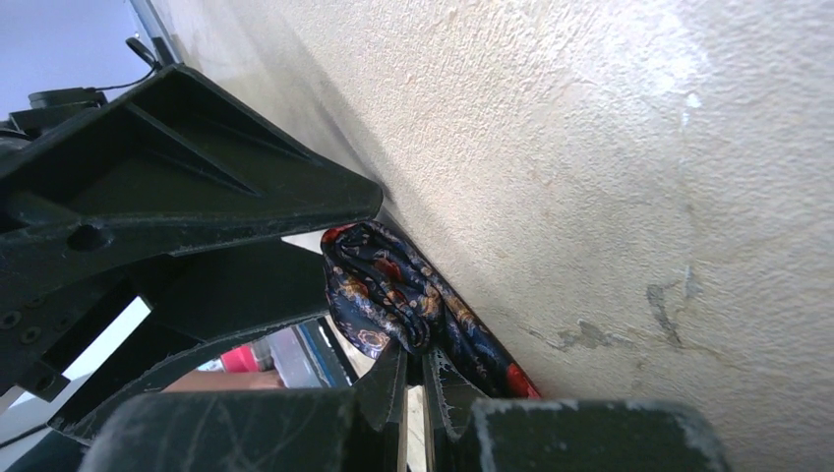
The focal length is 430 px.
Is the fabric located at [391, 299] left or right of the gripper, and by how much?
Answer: 8 millimeters left.
